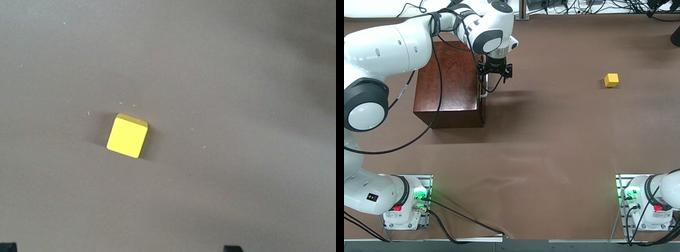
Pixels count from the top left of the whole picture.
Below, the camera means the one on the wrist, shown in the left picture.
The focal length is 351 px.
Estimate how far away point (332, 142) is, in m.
0.56
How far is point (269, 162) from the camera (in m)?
0.56
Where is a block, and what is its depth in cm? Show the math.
Location: (127, 136)
Endpoints: (121, 153), (133, 117)
Size in pixels = √((133 − 121)² + (153 − 117)²) = 38 px
Physical size ≈ 5.6 cm
Depth = focal length × physical size / size in pixels = 351 × 5.6 / 38 = 51.7 cm
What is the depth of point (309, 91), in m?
0.54
